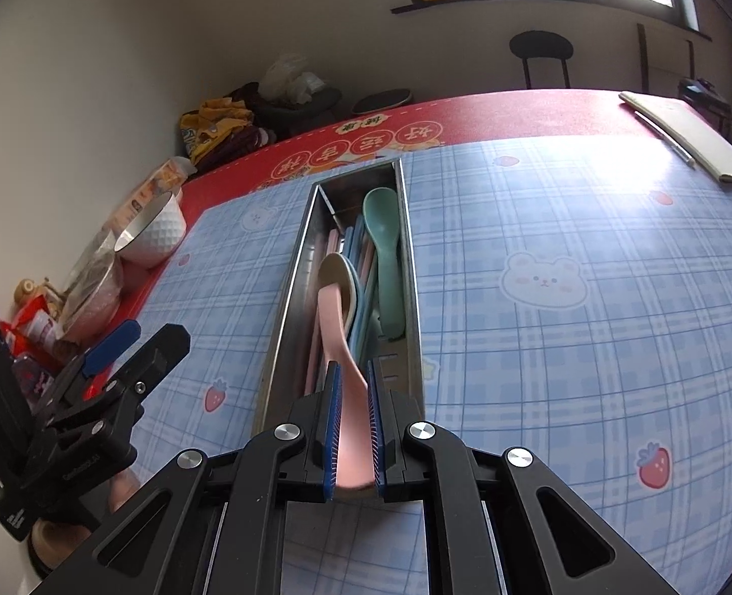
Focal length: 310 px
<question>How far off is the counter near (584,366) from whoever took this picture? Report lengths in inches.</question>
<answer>6.0 in</answer>
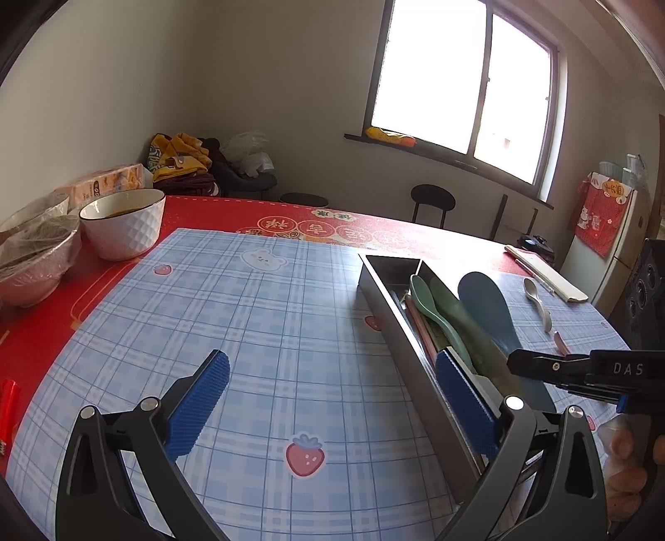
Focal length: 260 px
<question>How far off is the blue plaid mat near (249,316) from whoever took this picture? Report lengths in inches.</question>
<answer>9.4 in</answer>
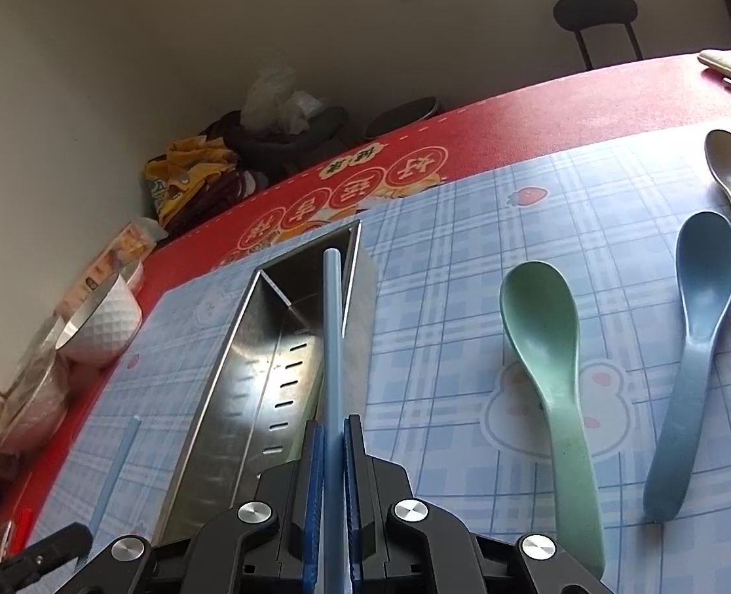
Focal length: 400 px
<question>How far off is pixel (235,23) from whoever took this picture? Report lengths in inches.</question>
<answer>41.0 in</answer>
